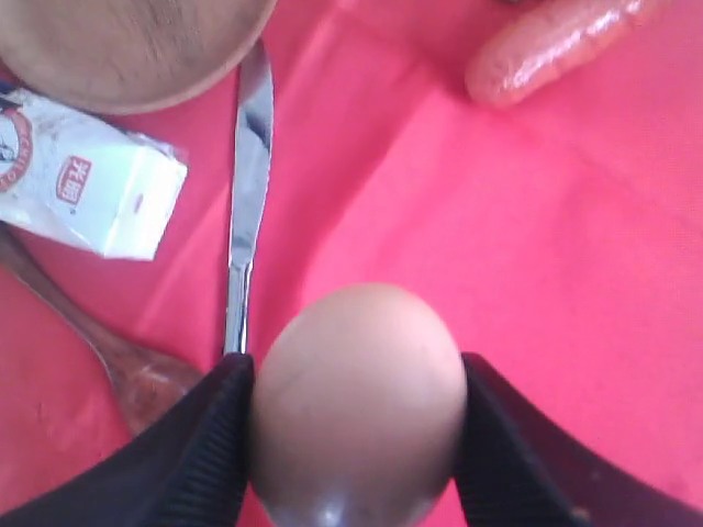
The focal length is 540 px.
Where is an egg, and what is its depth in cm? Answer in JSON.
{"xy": [359, 395], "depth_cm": 9.0}
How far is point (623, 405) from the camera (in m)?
0.222
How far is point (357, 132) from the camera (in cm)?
23.6
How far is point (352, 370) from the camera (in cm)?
9.2
